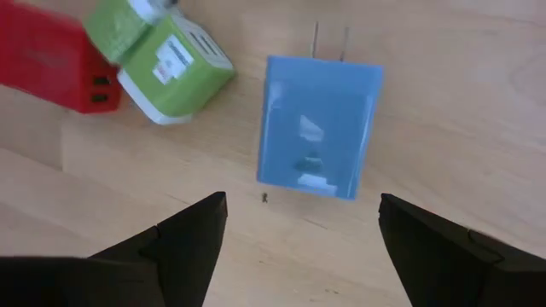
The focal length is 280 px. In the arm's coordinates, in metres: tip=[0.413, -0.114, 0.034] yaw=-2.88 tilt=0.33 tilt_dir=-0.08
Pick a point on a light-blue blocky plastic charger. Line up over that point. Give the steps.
Light-blue blocky plastic charger: at (317, 126)
Where the gripper would land: (306, 194)
Error right in the picture ≈ 0.003 m
Error up in the picture ≈ 0.029 m
Picture right, in the arm's axes = (cos(yaw), sin(yaw)) = (cos(-2.88), sin(-2.88)) = (-0.966, -0.259)
Picture up, in the arm's axes = (-sin(yaw), cos(yaw)) = (0.259, -0.966)
Move = error right × picture right + error up × picture up = 0.003 × (-0.966, -0.259) + 0.029 × (0.259, -0.966) = (0.005, -0.029) m
New position = tip + move = (0.413, -0.114) + (0.005, -0.029) = (0.418, -0.143) m
Distance to move = √(0.005² + (-0.029)²) = 0.029 m
Lined up before moving (within 0.02 m)? 0.029 ≥ 0.02, so no
